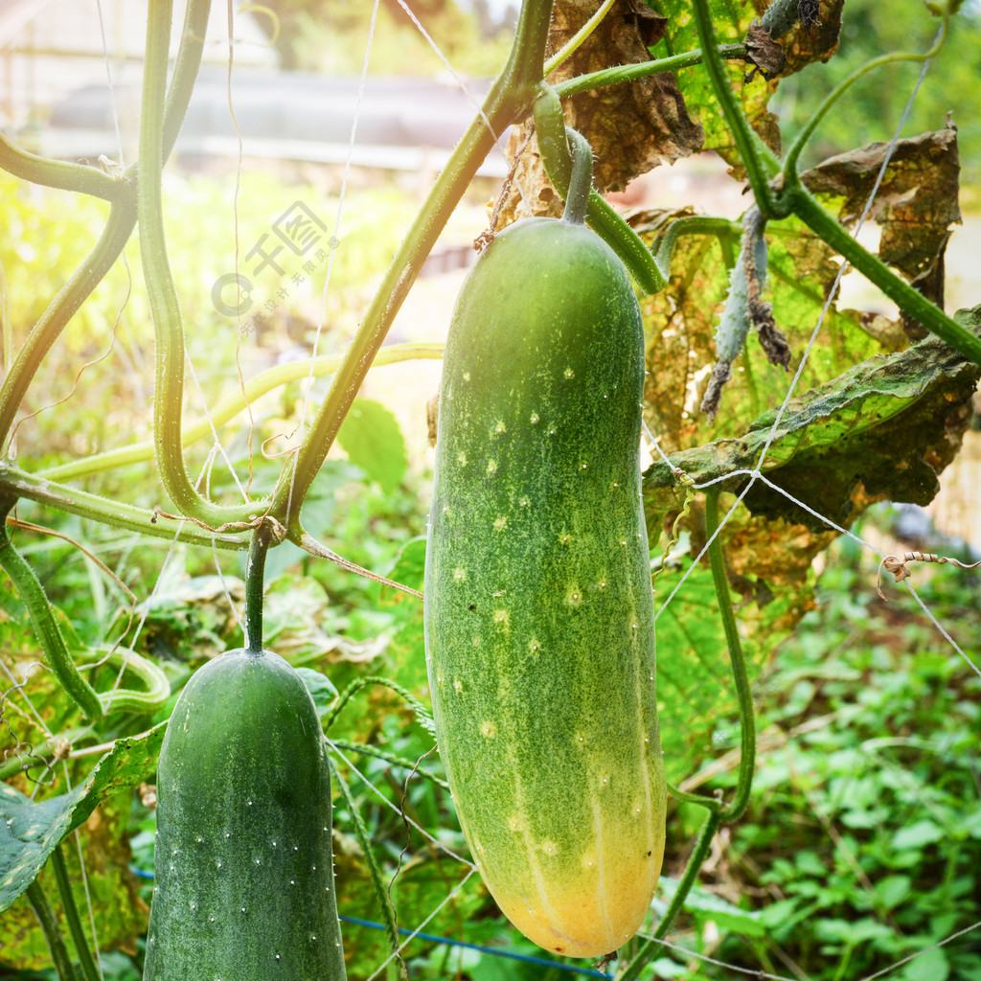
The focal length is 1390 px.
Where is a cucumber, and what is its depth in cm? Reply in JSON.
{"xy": [548, 587], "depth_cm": 33.8}
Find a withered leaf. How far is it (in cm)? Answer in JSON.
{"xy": [901, 203], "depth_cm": 49.3}
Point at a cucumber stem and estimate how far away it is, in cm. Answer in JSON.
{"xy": [735, 661], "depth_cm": 42.4}
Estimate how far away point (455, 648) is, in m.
0.344
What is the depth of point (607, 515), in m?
0.344
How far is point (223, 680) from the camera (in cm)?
36.7
